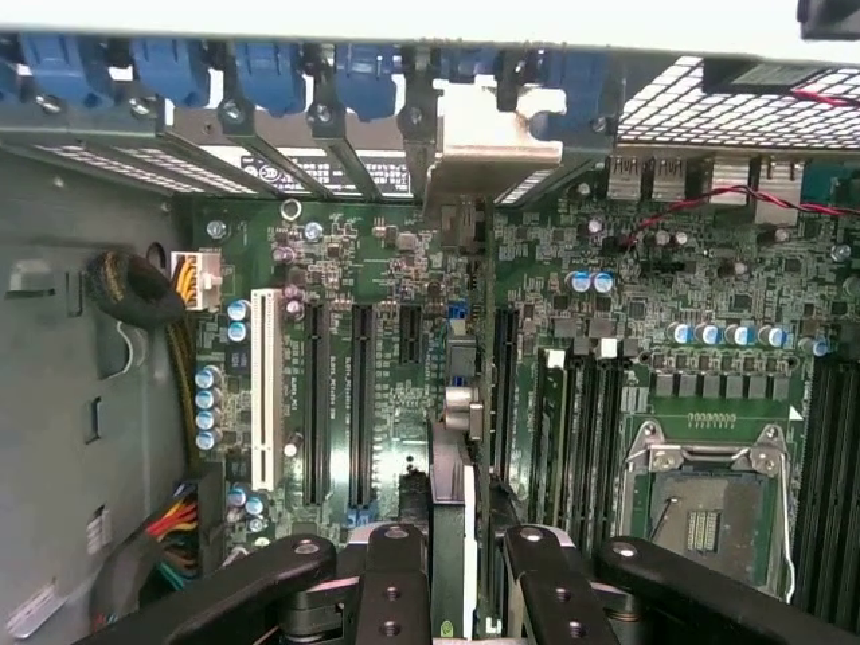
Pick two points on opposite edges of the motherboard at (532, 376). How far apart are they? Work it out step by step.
Actual size ≈ 27.5 cm
Endpoints: (197, 347), (809, 401)
Size in the image = sqrt((809 - 197)^2 + (401 - 347)^2) = 614 px
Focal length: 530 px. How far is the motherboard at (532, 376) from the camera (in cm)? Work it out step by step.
Depth = focal length * actual size / size in the image = 530 * 27.5 / 614 = 23.7 cm
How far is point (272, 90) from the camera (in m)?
0.107
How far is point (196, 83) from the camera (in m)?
0.108
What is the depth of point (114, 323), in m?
0.187
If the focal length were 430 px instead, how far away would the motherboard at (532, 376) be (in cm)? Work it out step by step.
Depth = focal length * actual size / size in the image = 430 * 27.5 / 614 = 19.3 cm
